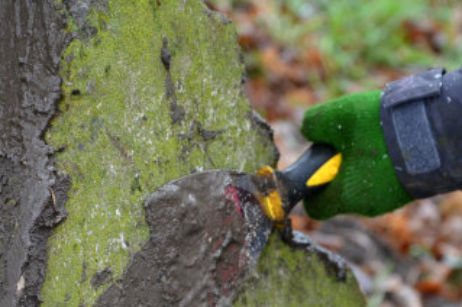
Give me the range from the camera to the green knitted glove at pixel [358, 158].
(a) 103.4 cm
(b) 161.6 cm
a
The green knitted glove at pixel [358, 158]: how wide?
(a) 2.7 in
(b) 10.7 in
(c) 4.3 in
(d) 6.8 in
c
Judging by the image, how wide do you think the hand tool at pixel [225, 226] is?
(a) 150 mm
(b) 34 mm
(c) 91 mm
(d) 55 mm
c
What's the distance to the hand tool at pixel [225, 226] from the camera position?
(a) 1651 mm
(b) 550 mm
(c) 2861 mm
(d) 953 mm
d
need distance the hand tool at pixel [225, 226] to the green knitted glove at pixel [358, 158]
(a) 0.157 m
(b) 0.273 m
a
